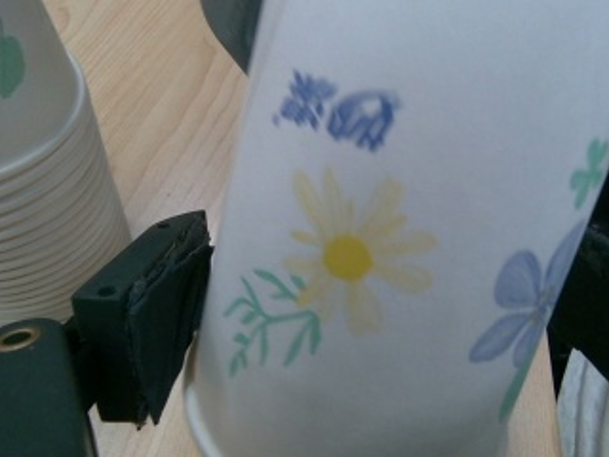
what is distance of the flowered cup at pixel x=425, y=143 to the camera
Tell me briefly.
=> Looks like 0.050 m.
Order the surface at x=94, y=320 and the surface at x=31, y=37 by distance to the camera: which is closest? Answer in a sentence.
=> The surface at x=94, y=320 is closest.
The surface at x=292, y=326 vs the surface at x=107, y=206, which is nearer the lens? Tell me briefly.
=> Closer: the surface at x=292, y=326
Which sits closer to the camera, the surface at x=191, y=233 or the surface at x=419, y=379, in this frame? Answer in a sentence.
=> I'd say the surface at x=419, y=379.
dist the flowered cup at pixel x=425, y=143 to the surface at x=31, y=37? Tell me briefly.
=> roughly 0.104 m
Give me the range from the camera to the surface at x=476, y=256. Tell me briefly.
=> Looks like 0.054 m.
